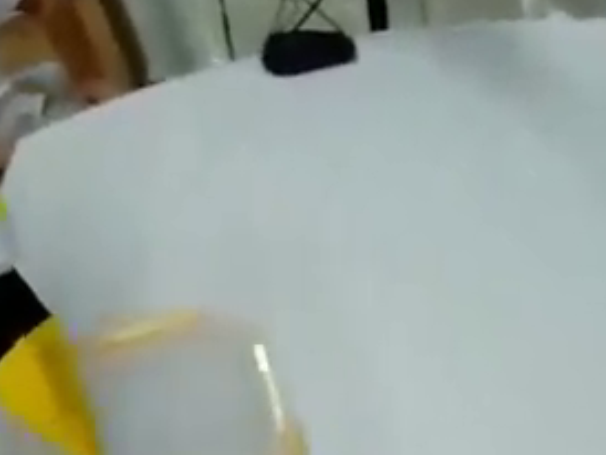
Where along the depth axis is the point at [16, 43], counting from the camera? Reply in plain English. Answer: The point at [16, 43] sits about 1295 mm away.
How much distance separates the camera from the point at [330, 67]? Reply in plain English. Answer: It's roughly 473 mm from the lens.
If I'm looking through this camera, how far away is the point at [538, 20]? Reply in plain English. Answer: Close to 561 mm.
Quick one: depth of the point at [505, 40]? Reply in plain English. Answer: Estimated at 503 mm.
